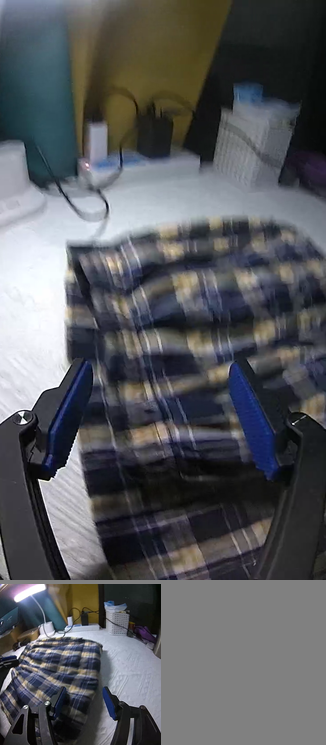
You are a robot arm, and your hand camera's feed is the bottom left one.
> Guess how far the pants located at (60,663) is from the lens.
The camera is 165 millimeters from the pants located at (60,663).
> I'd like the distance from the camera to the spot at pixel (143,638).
I'd estimate 264 millimeters.
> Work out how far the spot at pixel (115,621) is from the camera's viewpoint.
About 270 millimeters.
